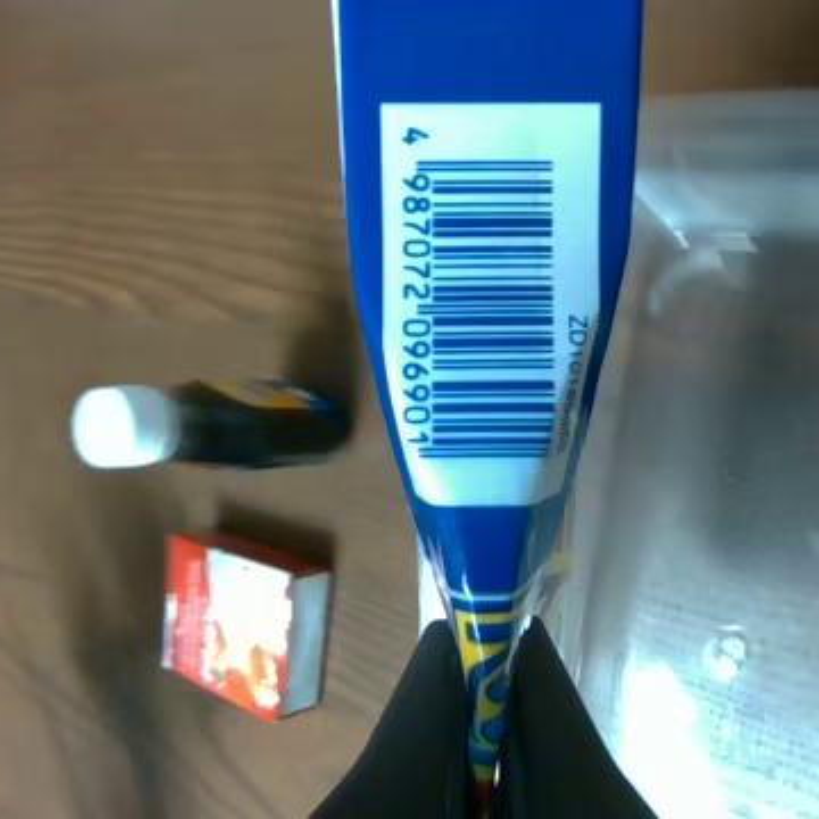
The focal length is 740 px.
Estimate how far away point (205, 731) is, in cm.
40.5
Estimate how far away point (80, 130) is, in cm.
46.4
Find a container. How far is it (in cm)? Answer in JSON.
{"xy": [806, 531], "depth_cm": 24.9}
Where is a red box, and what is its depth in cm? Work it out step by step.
Pixel: (246, 610)
Opposite edges: (238, 703), (250, 542)
Size in the image = sqrt((250 - 238)^2 + (703 - 542)^2) = 161 px
True size ≈ 7.6 cm
Depth = focal length * true size / size in the image = 740 * 7.6 / 161 = 34.9 cm
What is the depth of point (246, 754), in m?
0.388
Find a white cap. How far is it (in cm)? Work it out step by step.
Pixel: (123, 417)
Opposite edges: (71, 426), (178, 426)
Size in the image = 178 - 71 = 107 px
True size ≈ 3.9 cm
Depth = focal length * true size / size in the image = 740 * 3.9 / 107 = 27.0 cm
